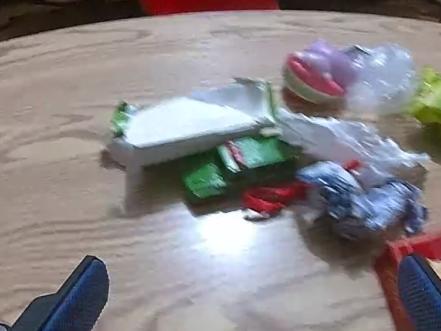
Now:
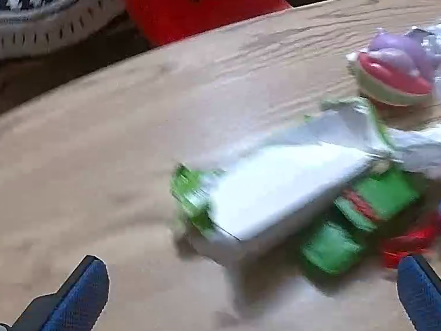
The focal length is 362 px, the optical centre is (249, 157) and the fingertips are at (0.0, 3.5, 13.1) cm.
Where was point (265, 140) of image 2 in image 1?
[184, 95]
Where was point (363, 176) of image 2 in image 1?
[245, 135]
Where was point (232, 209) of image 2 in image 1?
[138, 131]
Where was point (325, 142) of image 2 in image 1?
[227, 105]
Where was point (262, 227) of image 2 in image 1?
[152, 145]
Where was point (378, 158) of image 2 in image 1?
[262, 125]
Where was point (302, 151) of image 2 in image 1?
[206, 106]
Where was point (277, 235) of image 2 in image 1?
[165, 156]
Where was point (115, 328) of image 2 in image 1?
[37, 202]
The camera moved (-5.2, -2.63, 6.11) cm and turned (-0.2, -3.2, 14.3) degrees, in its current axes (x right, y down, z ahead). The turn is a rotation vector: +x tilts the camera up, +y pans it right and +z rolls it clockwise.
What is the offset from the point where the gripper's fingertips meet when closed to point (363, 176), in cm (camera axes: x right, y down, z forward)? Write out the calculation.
Match in image 1: (245, 135)
Lens distortion: small
Corrected for the turn = (245, 135) rotated by (0.2, 3.2, -14.3) degrees = (260, 133)
Disparity in x = 260 - 363 = -103 px
Pixels from centre = 260 - 249 = 11 px
Depth = (focal length * move right - pixels from centre * move ahead) / disparity = (362 * (-5.2) - 11 * 6.11) / (-103) = (-1882.4 - 67.21) / (-103) = -1949.61 / (-103) = 18.9 cm
Right of the camera ≈ 6.2 cm
Down from the camera ≈ 1.1 cm
Offset = (right, down, depth) - fingertips = (6.2, 1.1, 18.9) - (0.0, 3.5, 13.1) = (6.2, -2.4, 5.8) cm
Is that point where the fingertips would close? no
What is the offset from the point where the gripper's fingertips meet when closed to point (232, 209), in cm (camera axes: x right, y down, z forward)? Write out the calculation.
Match in image 1: (138, 131)
Lens distortion: small
Corrected for the turn = (138, 131) rotated by (0.2, 3.2, -14.3) degrees = (156, 155)
Disparity in x = 156 - 232 = -76 px
Pixels from centre = 156 - 249 = -93 px
Depth = (focal length * move right - pixels from centre * move ahead) / disparity = (362 * (-5.2) - (-93) * 6.11) / (-76) = (-1882.4 - (-568.23)) / (-76) = -1314.17 / (-76) = 17.3 cm
Right of the camera = (x - centre x) * depth / focal length = (232 - 249) * 17.3 / 362 = -0.8 cm
Down from the camera = (y - centre y) * depth / focal length = (209 - 157) * 17.3 / 362 = 2.5 cm
Offset = (right, down, depth) - fingertips = (-0.8, 2.5, 17.3) - (0.0, 3.5, 13.1) = (-0.8, -1.0, 4.2) cm
Is that point where the fingertips would close? no
